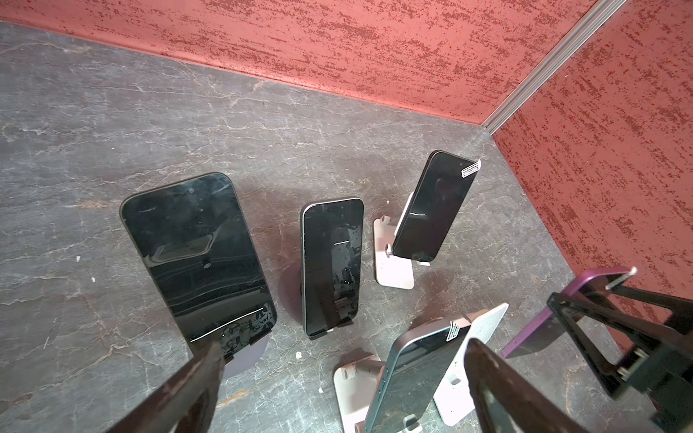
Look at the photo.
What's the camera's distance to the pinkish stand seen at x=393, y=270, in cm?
~38.6 cm
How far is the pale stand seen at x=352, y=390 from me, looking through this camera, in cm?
~28.6 cm
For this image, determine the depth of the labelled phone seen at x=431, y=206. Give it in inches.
~12.8 in
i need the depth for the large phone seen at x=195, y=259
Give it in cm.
~18.5 cm
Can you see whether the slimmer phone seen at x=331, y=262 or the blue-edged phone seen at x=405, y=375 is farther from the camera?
the slimmer phone
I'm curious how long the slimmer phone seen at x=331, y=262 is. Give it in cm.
~14.6 cm
